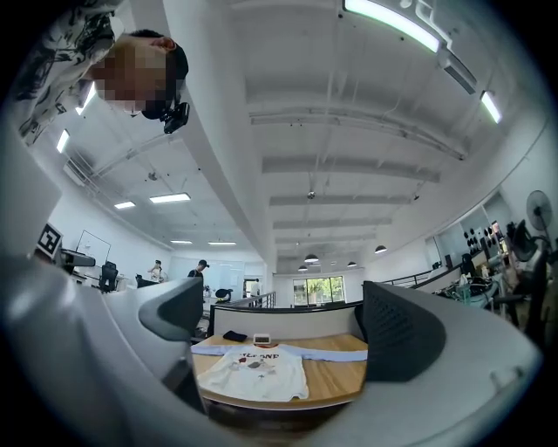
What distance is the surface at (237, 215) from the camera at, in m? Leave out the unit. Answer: 1.82
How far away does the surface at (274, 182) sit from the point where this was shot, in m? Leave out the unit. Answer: 3.46
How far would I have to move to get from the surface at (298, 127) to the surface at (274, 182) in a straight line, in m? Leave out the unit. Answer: 1.64
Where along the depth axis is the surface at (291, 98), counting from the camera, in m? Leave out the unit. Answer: 1.48
